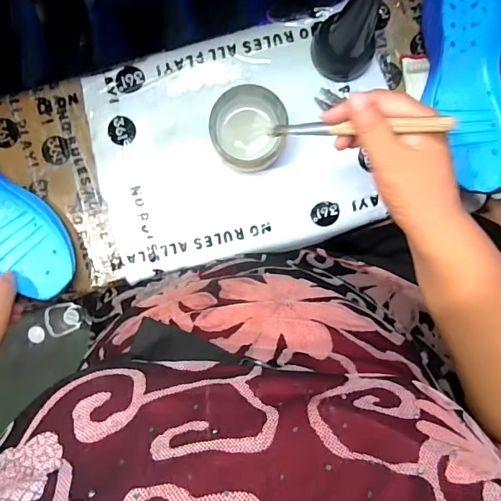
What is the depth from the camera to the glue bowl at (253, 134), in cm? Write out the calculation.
Edge pixels: (248, 84), (248, 173)
Real size across the view ≈ 9.7 cm
Size in the image = 173 - 84 = 89 px
Focal length ≈ 420 px
Depth = focal length × real size / size in the image = 420 × 9.7 / 89 = 45.8 cm
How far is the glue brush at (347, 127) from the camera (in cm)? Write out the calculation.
Edge pixels: (269, 130), (455, 124)
Real size across the view ≈ 14.7 cm
Size in the image = √((455 - 269)² + (130 - 124)²) = 186 px
Depth = focal length × real size / size in the image = 420 × 14.7 / 186 = 33.2 cm
